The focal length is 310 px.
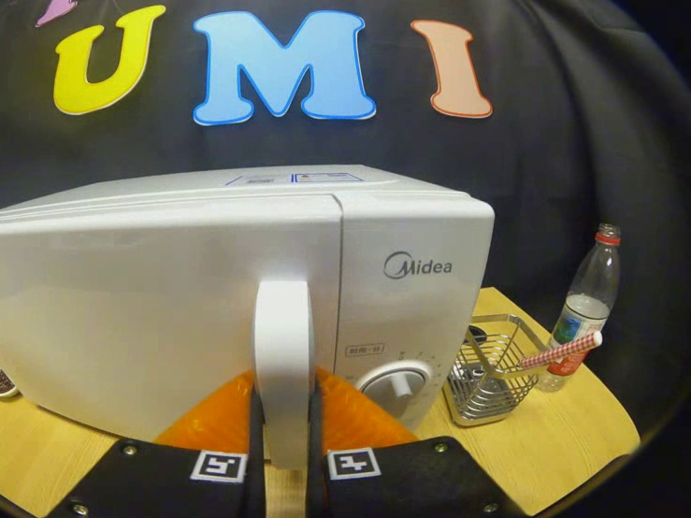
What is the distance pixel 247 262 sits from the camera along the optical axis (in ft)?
0.363

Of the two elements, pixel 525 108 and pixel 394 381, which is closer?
pixel 394 381

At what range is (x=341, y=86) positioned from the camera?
0.500 metres

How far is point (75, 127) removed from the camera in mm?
403

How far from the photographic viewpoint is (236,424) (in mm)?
91

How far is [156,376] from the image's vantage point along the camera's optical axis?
0.129m

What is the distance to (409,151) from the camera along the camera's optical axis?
56.0 centimetres

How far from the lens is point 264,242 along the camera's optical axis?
10.8cm

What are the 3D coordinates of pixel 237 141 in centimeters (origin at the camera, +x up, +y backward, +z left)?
(25.3, -50.7, 19.5)

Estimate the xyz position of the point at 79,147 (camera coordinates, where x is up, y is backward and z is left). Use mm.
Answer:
(278, -422, 550)

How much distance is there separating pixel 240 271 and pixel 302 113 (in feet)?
1.673

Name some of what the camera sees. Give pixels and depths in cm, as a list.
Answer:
- round dial [395, 387]: 13.8 cm
- vertical door handle [282, 361]: 10.4 cm

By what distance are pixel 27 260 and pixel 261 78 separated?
54.6cm

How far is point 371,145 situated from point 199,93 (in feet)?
1.164

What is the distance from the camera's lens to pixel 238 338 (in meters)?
0.124

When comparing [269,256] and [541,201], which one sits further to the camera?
[541,201]

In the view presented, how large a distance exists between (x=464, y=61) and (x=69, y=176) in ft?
3.022

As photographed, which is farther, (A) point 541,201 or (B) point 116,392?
(A) point 541,201
